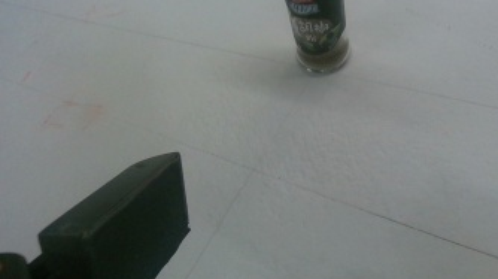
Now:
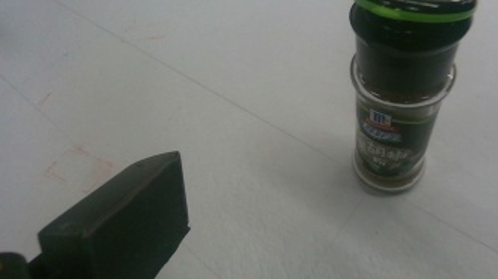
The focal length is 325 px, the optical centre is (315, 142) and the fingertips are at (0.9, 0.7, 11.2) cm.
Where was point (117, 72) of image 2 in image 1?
[88, 45]
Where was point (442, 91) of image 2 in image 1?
out of view
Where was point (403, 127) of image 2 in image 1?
out of view
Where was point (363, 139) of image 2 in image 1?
[295, 23]
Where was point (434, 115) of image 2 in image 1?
out of view
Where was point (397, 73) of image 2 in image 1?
out of view
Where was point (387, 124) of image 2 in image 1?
out of view
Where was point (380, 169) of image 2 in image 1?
[314, 46]
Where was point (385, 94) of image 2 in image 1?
out of view
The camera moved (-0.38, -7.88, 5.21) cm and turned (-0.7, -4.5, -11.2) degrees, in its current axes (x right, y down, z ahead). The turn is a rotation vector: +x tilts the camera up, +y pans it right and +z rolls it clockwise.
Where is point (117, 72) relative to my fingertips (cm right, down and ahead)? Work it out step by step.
Same point in image 1: (88, 45)
Lens distortion: small
With the camera's turn undone = (88, 45) rotated by (0.7, 4.5, 11.2) degrees = (145, 7)
Parallax in y = 7 - 72 = -65 px
Pixels from centre = 7 - 142 = -135 px
Depth = (focal length · move down - pixels from centre · move ahead) / parallax = (325 · (-7.88) - (-135) · 5.21) / (-65) = (-2561 - (-703.35)) / (-65) = -1857.65 / (-65) = 28.6 cm
Right of the camera ≈ -17.6 cm
Down from the camera ≈ -6.3 cm
Offset = (right, down, depth) - fingertips = (-17.6, -6.3, 28.6) - (0.9, 0.7, 11.2) = (-18.5, -7.0, 17.4) cm
Would the fingertips close on that exact spot? no
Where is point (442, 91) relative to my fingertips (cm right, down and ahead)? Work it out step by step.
Same point in image 1: out of view, so can't triangulate
Estimated depth ≈ 12.8 cm
Right of the camera = (x - centre x) · depth / focal length = (442 - 315) · 12.8 / 325 = 5.0 cm
Down from the camera = (y - centre y) · depth / focal length = (91 - 142) · 12.8 / 325 = -2.0 cm
Offset = (right, down, depth) - fingertips = (5.0, -2.0, 12.8) - (0.9, 0.7, 11.2) = (4.1, -2.7, 1.6) cm
Would the fingertips close on that exact spot? no
